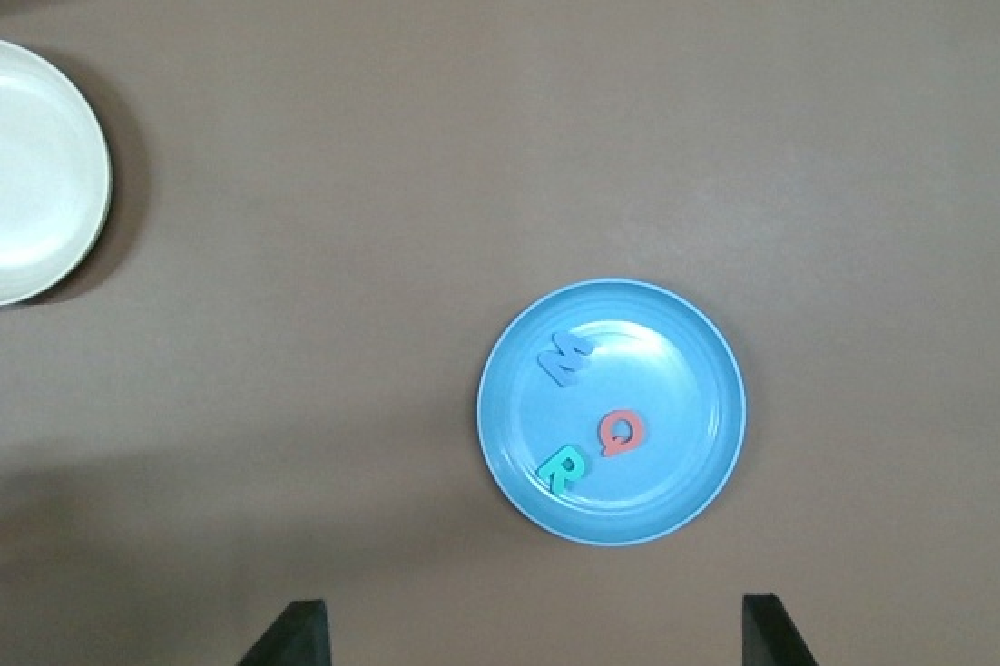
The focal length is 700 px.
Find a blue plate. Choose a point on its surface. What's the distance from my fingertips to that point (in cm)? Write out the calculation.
Where the fingertips would meet: pixel (538, 607), depth ≈ 16.4 cm
Blue plate: pixel (610, 407), depth ≈ 53.6 cm
Forward = object depth - fingertip depth = 53.6 - 16.4 = 37.2 cm
Right of the fingertips ≈ 3.0 cm
Down from the fingertips ≈ -1.7 cm
Straight-line distance = √(forward² + right² + down²) = √(37.2² + 3.0² + (-1.7)²) = 37.4 cm
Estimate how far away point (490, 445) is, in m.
0.523
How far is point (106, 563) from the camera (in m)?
0.550
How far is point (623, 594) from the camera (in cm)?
54.7
